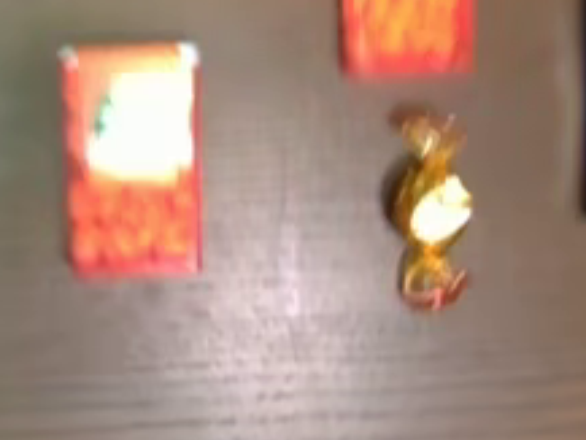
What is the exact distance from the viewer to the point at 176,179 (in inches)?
9.88

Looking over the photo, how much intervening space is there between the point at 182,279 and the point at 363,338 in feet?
0.200

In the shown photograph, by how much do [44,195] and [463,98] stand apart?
0.438ft

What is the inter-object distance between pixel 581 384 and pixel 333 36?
0.142 m

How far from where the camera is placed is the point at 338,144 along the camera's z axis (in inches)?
10.79

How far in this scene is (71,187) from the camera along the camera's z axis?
0.246m

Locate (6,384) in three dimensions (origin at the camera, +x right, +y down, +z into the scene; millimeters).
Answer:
(-85, 49, 255)

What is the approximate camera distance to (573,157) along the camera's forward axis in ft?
0.966

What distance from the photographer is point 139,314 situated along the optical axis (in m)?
0.263

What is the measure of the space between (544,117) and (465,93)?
28 millimetres

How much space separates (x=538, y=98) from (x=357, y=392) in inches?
4.34

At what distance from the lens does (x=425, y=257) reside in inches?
11.00

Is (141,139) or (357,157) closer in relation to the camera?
(141,139)

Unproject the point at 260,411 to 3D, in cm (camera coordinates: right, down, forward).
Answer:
(-1.1, 5.9, 27.7)

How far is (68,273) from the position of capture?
256mm

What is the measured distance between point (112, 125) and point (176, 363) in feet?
0.249

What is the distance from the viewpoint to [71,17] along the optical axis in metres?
0.249

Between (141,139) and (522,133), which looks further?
(522,133)

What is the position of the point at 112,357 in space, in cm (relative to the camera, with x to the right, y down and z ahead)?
(-5.5, 4.1, 26.3)

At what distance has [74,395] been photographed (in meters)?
0.261
